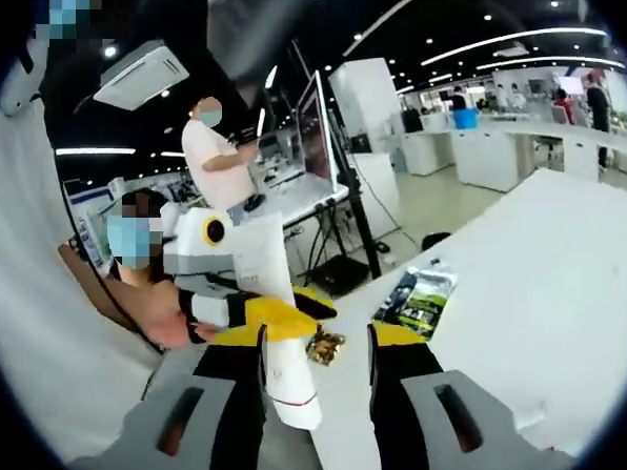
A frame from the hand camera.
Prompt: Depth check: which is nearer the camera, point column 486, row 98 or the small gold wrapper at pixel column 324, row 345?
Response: the small gold wrapper at pixel column 324, row 345

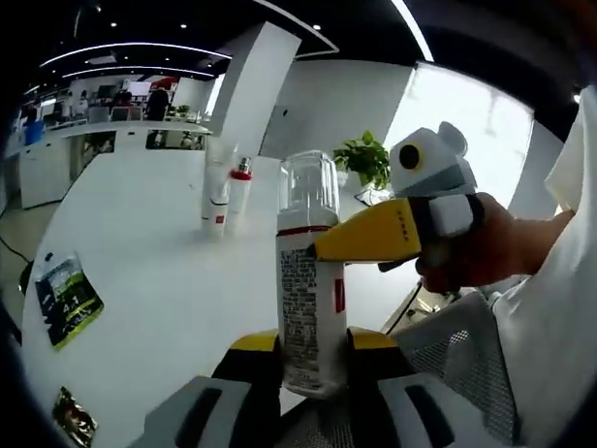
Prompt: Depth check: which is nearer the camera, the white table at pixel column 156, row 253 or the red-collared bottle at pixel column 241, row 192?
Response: the white table

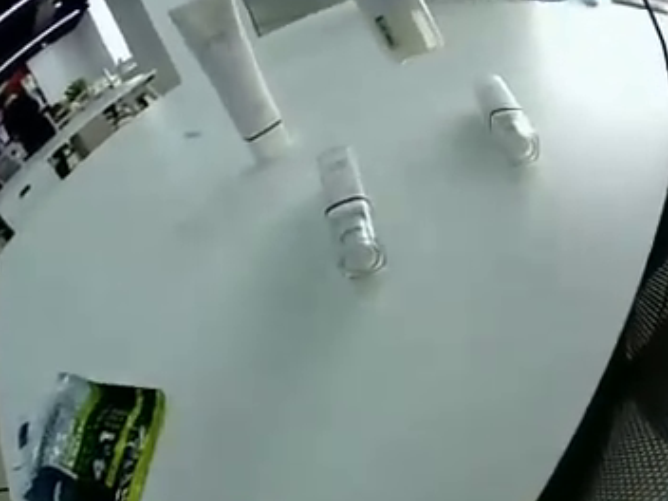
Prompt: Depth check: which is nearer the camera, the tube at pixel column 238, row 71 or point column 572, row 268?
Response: point column 572, row 268

